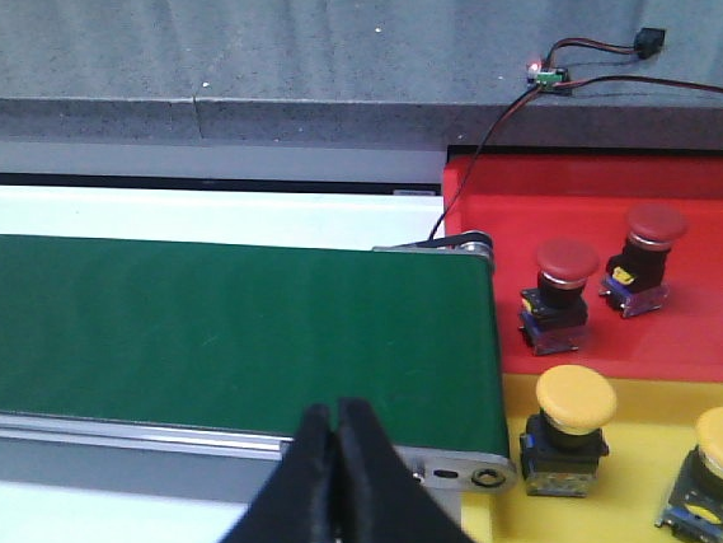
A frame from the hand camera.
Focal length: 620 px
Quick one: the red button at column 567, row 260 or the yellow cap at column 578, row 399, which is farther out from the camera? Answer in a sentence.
Comparing the red button at column 567, row 260 and the yellow cap at column 578, row 399, the more distant object is the red button.
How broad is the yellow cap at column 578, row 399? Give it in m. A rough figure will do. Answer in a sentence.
Width-wise, the yellow cap at column 578, row 399 comes in at 0.04 m.
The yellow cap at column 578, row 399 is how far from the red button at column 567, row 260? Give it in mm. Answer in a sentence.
The direct distance between the red button at column 567, row 260 and the yellow cap at column 578, row 399 works out to 110 mm.
